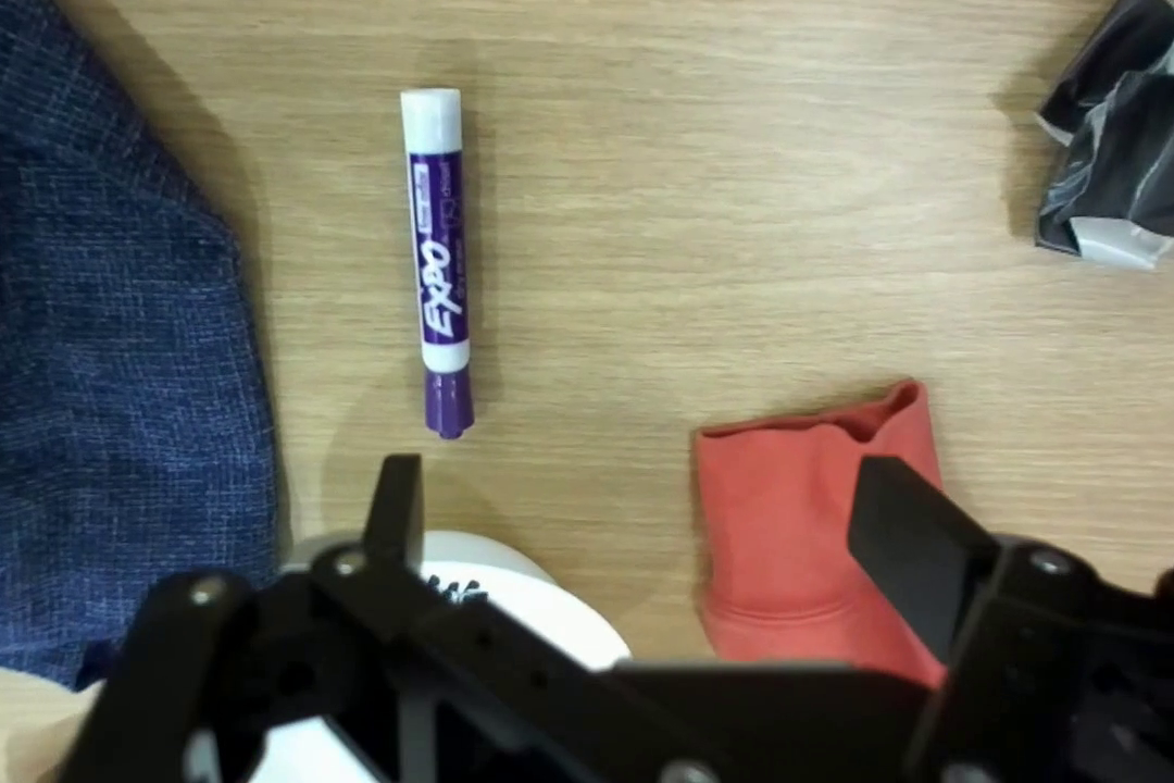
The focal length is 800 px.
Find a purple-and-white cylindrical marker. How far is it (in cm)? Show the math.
Position in the image: (439, 261)
Endpoints: (429, 88), (450, 440)
Span in the image = sqrt((450 - 429)^2 + (440 - 88)^2) = 353 px
Real span ≈ 12.0 cm
Distance = focal length * real span / span in the image = 800 * 12.0 / 353 = 27.2 cm
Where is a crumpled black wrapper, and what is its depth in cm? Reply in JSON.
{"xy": [1114, 158], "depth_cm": 25.1}
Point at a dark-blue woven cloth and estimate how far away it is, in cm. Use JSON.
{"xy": [88, 326], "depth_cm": 27.9}
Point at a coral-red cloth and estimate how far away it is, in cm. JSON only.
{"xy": [800, 521], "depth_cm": 30.8}
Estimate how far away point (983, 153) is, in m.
0.27
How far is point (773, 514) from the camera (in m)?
0.31
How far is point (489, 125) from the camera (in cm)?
26.0
